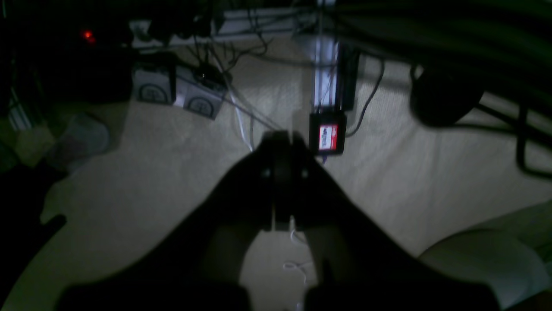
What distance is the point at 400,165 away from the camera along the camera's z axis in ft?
0.808

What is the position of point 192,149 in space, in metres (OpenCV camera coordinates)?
(-0.081, -0.008, 0.216)

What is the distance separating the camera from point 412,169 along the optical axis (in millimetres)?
250

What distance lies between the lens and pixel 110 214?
24.6cm

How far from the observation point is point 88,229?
0.838 ft

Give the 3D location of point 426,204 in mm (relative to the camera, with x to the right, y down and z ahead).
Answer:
(172, 55, 276)

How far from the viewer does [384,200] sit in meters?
0.269

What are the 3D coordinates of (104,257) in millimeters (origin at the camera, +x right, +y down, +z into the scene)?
(-213, 120, 280)

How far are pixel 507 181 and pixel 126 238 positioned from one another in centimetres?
44.1

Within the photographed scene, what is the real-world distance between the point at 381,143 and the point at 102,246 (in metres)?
0.331

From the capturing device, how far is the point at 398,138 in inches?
9.02

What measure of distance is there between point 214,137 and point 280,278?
0.685 feet

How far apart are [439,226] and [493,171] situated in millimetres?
90

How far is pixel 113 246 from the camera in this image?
27.2 centimetres

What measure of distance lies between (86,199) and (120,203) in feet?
0.105

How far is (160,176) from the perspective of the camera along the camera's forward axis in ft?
0.748

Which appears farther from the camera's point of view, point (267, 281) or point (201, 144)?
point (267, 281)

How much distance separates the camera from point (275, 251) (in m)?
0.278

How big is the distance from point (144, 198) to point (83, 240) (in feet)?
0.336
